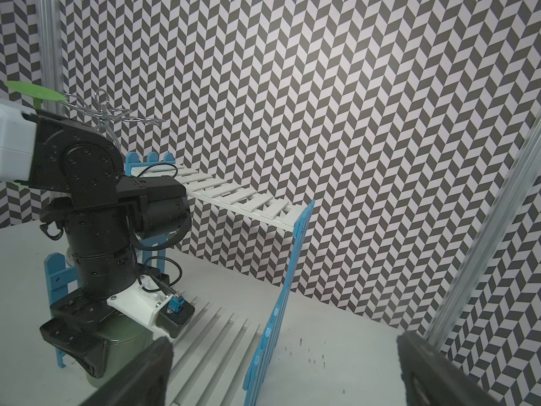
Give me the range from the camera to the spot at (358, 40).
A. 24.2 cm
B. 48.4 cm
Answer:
B
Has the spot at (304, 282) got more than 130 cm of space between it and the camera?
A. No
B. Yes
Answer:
A
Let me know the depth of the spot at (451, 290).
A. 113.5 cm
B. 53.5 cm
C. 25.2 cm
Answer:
B
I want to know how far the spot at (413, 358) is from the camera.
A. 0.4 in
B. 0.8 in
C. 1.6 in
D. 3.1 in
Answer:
D
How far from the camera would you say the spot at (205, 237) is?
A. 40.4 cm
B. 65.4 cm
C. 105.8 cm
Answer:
B
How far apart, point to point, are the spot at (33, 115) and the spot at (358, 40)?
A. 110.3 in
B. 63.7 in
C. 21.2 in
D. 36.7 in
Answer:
C
